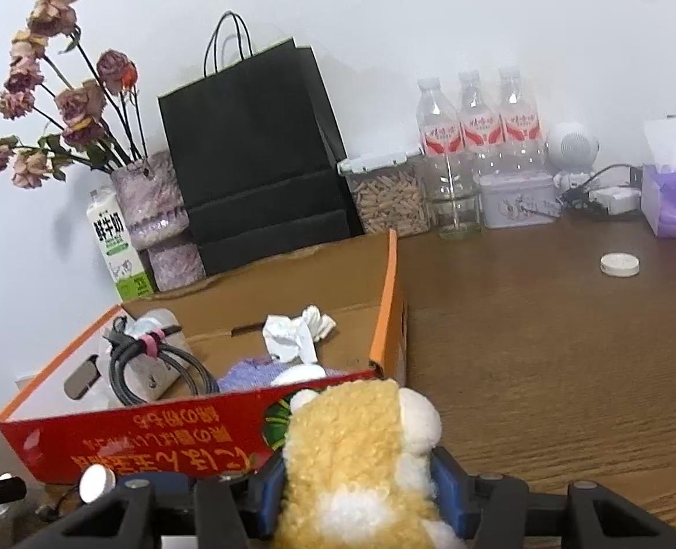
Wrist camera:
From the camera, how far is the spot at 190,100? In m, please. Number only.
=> 0.618
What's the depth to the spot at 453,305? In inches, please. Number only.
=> 15.2
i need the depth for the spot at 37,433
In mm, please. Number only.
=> 250
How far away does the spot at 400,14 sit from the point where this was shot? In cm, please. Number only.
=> 60.4
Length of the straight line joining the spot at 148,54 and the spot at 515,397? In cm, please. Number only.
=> 82.8
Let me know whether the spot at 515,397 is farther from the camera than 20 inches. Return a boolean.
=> False
